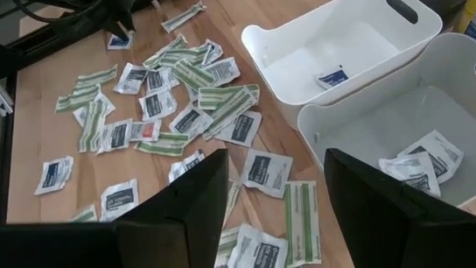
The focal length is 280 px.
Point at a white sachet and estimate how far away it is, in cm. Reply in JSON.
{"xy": [264, 176], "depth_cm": 33.2}
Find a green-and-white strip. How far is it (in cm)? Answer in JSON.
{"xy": [299, 197], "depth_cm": 31.2}
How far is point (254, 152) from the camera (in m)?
0.352
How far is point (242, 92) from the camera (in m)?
0.391
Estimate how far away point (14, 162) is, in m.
0.433
